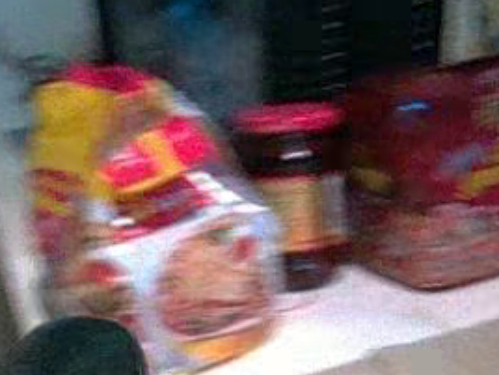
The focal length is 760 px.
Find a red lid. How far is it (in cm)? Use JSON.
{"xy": [295, 116], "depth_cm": 44.6}
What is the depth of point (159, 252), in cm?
36.2
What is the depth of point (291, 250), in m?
0.46
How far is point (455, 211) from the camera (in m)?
0.44
